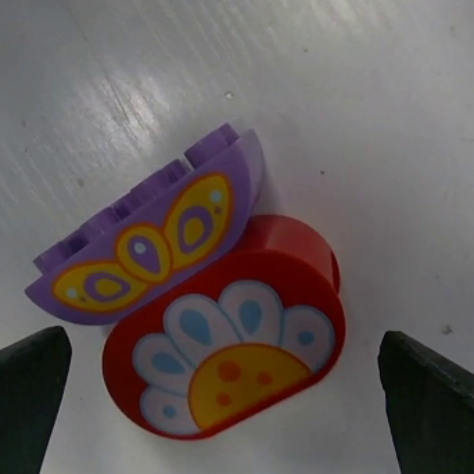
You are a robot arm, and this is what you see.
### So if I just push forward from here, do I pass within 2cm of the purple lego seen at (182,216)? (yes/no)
No

